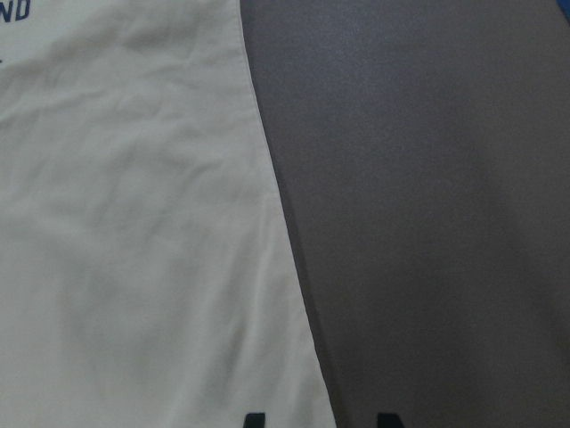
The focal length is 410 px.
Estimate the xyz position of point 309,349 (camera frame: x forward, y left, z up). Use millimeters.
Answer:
(172, -10, -57)

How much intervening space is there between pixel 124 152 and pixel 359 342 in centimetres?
14.1

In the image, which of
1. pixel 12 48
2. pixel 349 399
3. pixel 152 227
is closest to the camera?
pixel 349 399

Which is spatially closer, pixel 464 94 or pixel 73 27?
pixel 464 94

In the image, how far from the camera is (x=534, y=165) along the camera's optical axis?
18.8 centimetres

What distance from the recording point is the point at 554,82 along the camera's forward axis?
0.198m

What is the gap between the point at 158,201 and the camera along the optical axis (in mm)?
193

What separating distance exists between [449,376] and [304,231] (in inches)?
3.31

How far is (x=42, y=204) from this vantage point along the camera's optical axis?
0.643 feet

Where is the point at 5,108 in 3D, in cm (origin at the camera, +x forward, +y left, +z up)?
(21.0, 14.4, 5.3)

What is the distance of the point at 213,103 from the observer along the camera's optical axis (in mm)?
206

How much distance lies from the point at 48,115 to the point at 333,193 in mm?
150

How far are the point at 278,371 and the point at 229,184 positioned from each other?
0.281 feet

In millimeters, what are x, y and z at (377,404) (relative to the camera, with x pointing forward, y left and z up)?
(165, -37, -77)

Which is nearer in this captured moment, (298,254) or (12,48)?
(298,254)

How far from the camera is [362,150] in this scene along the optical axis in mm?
195

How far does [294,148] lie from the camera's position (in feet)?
0.647

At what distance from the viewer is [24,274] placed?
0.187 metres

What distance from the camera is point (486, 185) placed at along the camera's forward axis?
187 millimetres

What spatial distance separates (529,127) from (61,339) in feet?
0.763

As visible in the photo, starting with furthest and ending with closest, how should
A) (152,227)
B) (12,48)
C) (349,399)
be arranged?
(12,48) > (152,227) > (349,399)

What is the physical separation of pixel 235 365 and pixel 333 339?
0.139 ft

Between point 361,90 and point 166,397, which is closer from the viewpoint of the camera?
point 166,397
